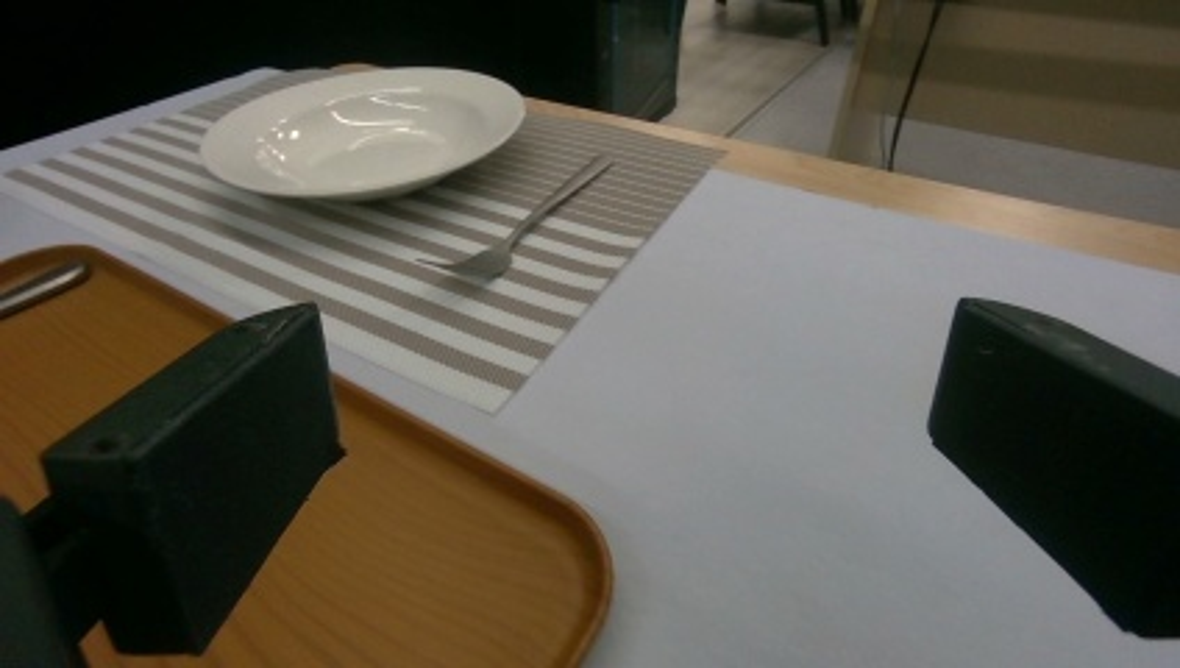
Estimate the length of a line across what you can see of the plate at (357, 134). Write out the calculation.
Real size: about 20.3 cm
Opposite edges: (201, 156), (521, 116)
Apparent size = sqrt((521 - 201)^2 + (156 - 116)^2) = 322 px
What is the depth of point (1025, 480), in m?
0.077
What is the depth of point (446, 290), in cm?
32.3
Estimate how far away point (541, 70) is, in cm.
147.1
